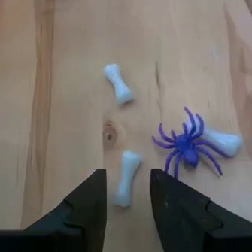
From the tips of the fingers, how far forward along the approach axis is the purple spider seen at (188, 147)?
5 mm
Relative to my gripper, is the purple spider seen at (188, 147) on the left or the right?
Right
